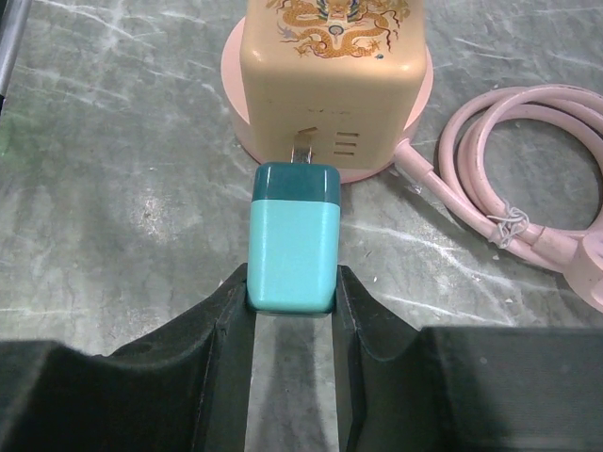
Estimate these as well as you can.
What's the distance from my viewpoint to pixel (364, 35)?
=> I'd say 0.121 metres.
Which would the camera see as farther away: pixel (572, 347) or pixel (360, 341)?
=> Pixel (360, 341) lies farther out.
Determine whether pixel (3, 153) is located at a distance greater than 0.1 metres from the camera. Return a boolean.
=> true
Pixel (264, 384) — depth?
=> The depth is 0.167 metres.
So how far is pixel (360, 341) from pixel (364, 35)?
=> Looks like 0.090 metres.
